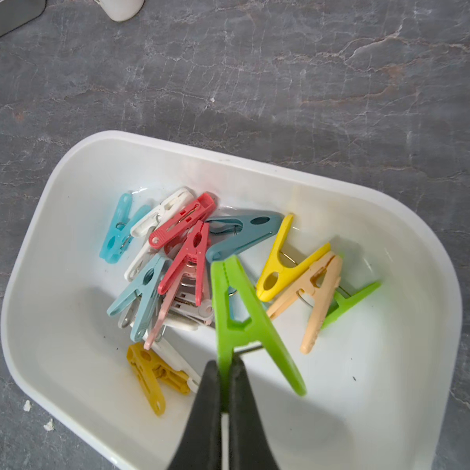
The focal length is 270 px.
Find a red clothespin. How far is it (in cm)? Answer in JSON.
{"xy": [200, 209], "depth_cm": 20.3}
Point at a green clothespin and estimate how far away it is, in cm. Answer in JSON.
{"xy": [236, 333], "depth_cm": 8.5}
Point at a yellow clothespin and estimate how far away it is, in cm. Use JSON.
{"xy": [275, 278], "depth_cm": 18.4}
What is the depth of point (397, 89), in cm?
19.4
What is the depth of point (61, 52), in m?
0.318
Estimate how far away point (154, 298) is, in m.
0.183
